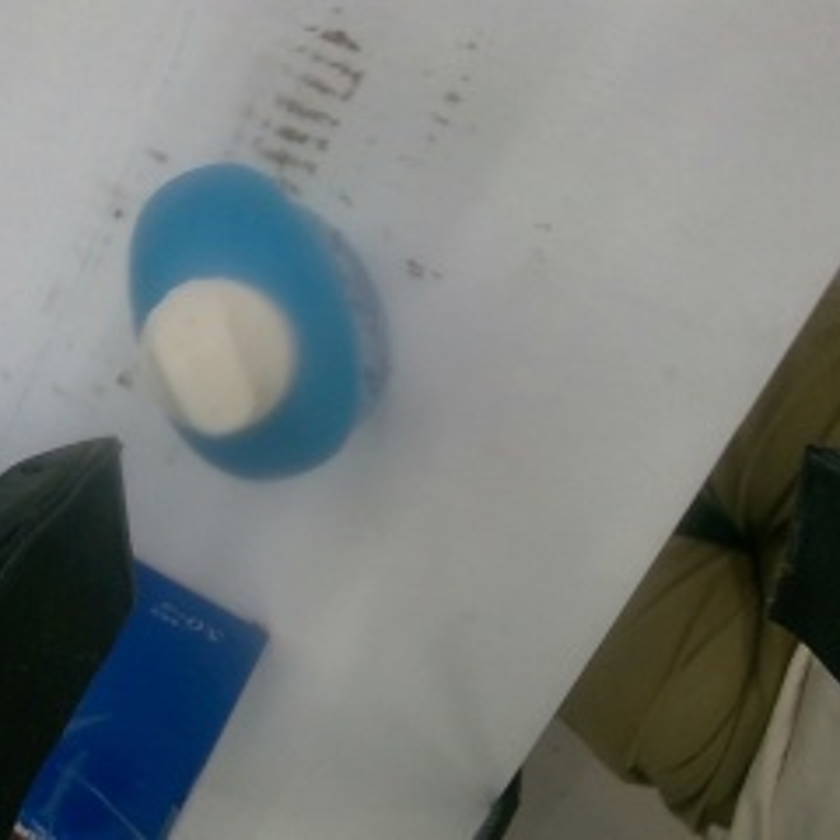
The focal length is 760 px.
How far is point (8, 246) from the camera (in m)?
0.35
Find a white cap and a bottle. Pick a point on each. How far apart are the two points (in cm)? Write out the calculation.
White cap: at (215, 334), depth ≈ 15.4 cm
Bottle: at (257, 316), depth ≈ 15.9 cm
Difference in the image plane ≈ 0.9 cm
Depth difference = 15.9 - 15.4 = 0.5 cm
Distance = √(difference in the image plane² + depth difference²) = √(0.9² + 0.5²) = 1.0 cm
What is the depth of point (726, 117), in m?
0.33
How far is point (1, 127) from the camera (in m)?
0.34
